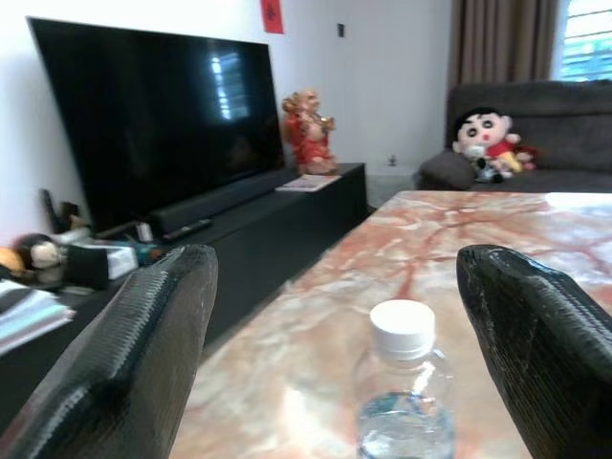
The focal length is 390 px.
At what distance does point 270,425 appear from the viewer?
29.9cm

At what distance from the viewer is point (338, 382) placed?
0.334 metres

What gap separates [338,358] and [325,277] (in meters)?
0.166

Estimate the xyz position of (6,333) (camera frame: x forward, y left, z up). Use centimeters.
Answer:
(73.9, 58.4, -20.7)

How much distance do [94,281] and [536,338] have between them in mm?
1014

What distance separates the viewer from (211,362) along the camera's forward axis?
0.381 m

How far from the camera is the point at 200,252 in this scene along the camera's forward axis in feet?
0.286

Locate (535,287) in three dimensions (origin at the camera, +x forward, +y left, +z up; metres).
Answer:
(0.070, -0.041, -0.011)

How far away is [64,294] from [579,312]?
1055mm

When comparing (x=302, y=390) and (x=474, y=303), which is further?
(x=302, y=390)

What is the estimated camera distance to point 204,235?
1193 mm

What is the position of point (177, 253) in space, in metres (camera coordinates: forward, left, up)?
(0.086, 0.029, -0.006)

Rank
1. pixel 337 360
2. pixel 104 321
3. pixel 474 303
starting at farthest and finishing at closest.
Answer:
pixel 337 360, pixel 474 303, pixel 104 321

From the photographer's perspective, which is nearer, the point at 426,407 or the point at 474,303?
the point at 474,303

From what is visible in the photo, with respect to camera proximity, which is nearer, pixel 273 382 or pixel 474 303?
pixel 474 303

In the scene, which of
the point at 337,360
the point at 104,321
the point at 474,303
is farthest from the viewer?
the point at 337,360

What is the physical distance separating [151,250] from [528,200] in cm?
87.5

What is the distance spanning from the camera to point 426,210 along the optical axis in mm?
736

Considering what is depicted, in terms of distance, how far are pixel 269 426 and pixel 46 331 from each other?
72.1 centimetres

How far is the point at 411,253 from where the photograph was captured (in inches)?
21.85

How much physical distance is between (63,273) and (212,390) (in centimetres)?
80.1

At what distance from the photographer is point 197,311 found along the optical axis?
0.081 meters

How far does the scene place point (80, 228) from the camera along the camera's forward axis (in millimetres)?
1146
